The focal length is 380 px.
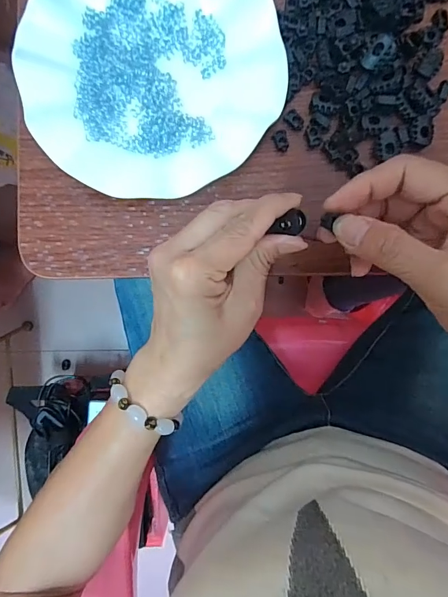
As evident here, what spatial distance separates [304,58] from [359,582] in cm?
33.5

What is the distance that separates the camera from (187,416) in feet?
1.312

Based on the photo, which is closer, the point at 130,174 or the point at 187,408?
the point at 130,174

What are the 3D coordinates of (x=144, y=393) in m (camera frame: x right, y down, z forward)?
(-0.052, 0.062, 0.247)

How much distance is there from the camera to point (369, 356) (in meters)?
0.456

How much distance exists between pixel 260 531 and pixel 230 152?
260 mm

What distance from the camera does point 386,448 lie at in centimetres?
40.0

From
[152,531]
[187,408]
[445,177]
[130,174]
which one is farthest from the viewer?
[152,531]

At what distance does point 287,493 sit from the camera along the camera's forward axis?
300mm

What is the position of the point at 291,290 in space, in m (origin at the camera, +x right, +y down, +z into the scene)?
(0.137, -0.016, 0.806)

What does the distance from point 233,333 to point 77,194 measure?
0.541 feet

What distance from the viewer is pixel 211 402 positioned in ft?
1.326

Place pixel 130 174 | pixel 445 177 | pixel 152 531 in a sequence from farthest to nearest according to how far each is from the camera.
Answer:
pixel 152 531
pixel 130 174
pixel 445 177

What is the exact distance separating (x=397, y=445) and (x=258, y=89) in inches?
14.22

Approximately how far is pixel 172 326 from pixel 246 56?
0.671ft

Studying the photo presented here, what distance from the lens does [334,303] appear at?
2.345ft

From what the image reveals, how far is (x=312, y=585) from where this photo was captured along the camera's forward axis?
212 millimetres

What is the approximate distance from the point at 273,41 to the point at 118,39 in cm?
11.3

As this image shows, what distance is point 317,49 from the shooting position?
28.8cm

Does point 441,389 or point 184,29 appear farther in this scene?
point 441,389

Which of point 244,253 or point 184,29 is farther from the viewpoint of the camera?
point 184,29

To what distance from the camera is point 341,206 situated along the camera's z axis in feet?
0.735

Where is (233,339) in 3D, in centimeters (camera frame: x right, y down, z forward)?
(0.5, 2.5, 23.5)
